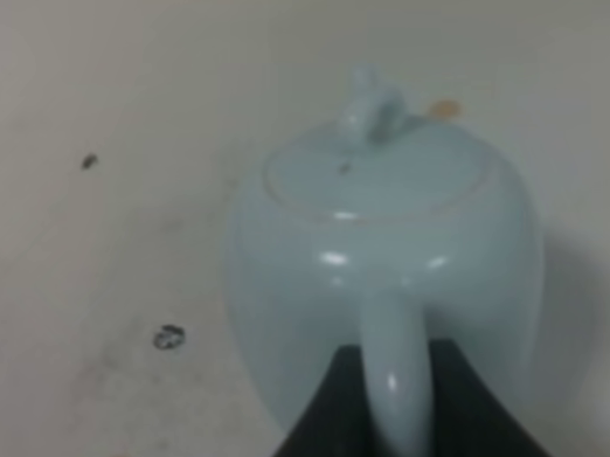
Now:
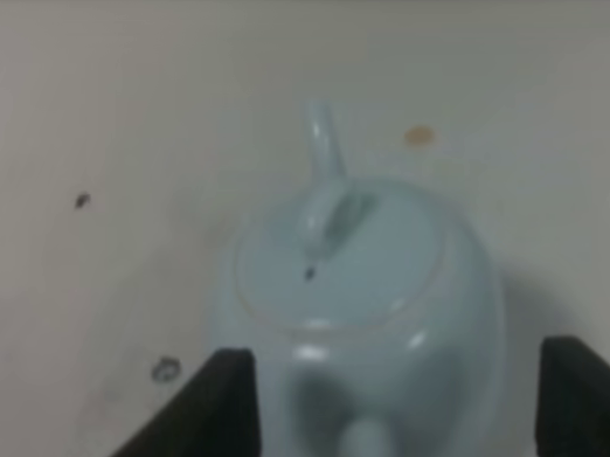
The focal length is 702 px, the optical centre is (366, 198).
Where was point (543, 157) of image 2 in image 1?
[575, 135]
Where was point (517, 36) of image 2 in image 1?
[549, 12]
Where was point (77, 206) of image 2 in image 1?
[83, 167]
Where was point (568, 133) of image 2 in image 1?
[602, 112]
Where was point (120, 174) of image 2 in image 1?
[130, 137]
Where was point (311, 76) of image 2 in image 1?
[331, 45]
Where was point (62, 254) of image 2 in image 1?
[66, 215]
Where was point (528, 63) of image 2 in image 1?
[561, 39]
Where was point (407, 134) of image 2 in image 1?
[430, 108]
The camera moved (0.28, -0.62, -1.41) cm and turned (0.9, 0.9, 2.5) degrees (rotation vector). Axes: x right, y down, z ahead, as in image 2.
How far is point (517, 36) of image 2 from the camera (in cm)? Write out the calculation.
Same point in image 1: (549, 12)
Lens distortion: small
Corrected for the turn = (549, 12) rotated by (-0.9, -0.9, -2.5) degrees = (529, 17)
Disparity in y = 17 - 36 = -19 px
Pixels from centre = 17 - 198 = -181 px
Depth = (focal length * move down - pixels from centre * move ahead) / disparity = (702 * (-0.62) - (-181) * (-1.41)) / (-19) = (-435.24 - 255.21) / (-19) = -690.45 / (-19) = 36.3 cm
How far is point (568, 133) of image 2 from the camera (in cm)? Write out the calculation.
Same point in image 1: (602, 112)
Lens distortion: small
Corrected for the turn = (602, 112) rotated by (-0.9, -0.9, -2.5) degrees = (586, 114)
Disparity in y = 114 - 133 = -19 px
Pixels from centre = 114 - 198 = -84 px
Depth = (focal length * move down - pixels from centre * move ahead) / disparity = (702 * (-0.62) - (-84) * (-1.41)) / (-19) = (-435.24 - 118.44) / (-19) = -553.68 / (-19) = 29.1 cm
